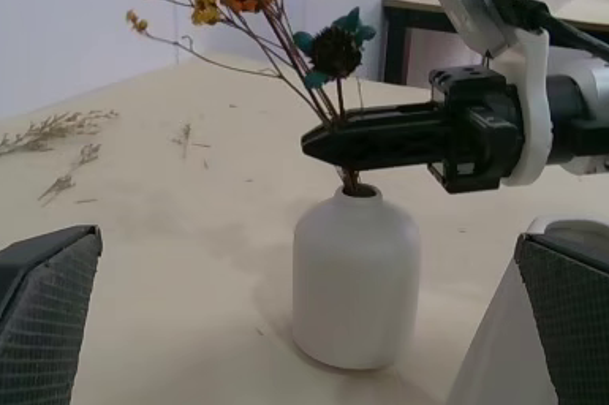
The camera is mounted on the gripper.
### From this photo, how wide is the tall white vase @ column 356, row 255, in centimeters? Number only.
6.6

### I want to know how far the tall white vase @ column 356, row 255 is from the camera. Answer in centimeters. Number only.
31.9

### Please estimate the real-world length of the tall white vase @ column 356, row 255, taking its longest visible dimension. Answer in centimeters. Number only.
9.4

